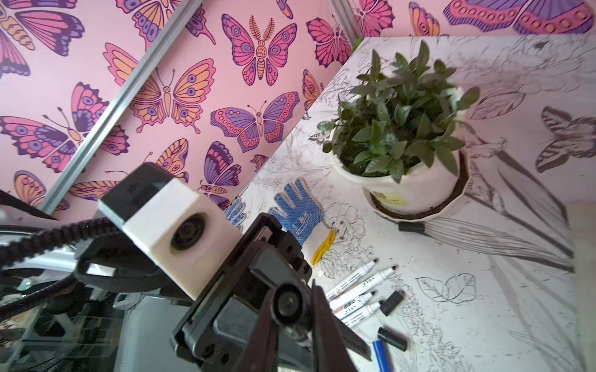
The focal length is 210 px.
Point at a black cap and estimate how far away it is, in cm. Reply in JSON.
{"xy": [390, 304], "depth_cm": 29.5}
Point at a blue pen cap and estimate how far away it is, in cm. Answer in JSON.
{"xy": [377, 345], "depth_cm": 28.4}
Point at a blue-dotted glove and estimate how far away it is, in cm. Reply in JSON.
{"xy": [237, 214], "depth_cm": 65.5}
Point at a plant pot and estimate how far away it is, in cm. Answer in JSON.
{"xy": [425, 188], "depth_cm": 27.1}
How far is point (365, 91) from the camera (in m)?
0.23
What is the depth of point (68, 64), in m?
0.47
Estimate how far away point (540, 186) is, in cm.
25.9
